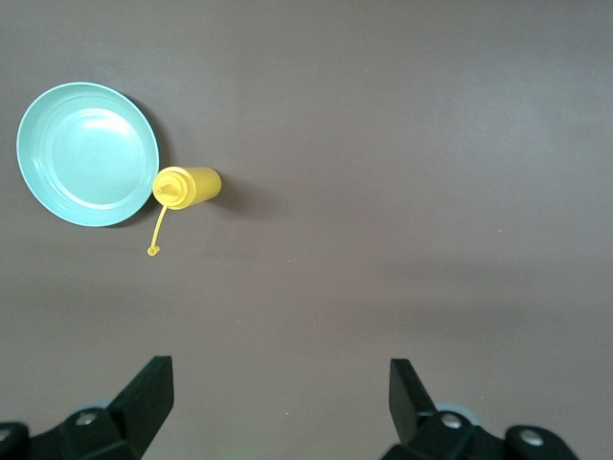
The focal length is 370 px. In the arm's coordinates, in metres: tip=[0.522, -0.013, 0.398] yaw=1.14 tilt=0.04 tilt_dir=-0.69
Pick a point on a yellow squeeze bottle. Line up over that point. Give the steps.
Yellow squeeze bottle: pixel (179, 187)
Going straight down, the gripper lands at: (301, 231)
Gap right in the picture ≈ -0.129 m
Gap up in the picture ≈ 0.072 m
Picture right, in the arm's axes = (cos(yaw), sin(yaw)) = (cos(1.14), sin(1.14)) = (0.418, 0.909)
Picture up, in the arm's axes = (-sin(yaw), cos(yaw)) = (-0.909, 0.418)
Move = gap right × picture right + gap up × picture up = -0.129 × (0.418, 0.909) + 0.072 × (-0.909, 0.418) = (-0.119, -0.087) m
Target = tip + move = (0.522, -0.013) + (-0.119, -0.087) = (0.403, -0.100) m
Distance to move = √((-0.119)² + (-0.087)²) = 0.147 m
Already lined up (within 0.02 m)? 0.147 ≥ 0.02, so no
